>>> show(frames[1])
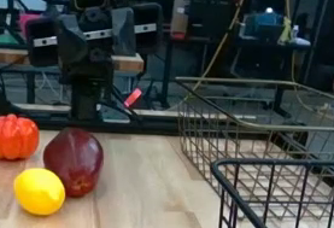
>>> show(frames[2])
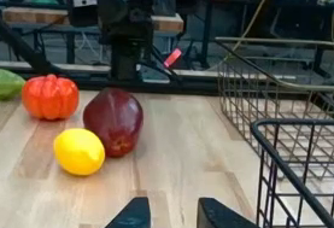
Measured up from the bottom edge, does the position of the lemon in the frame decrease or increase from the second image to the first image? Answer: decrease
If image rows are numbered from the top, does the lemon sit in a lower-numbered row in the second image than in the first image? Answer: yes
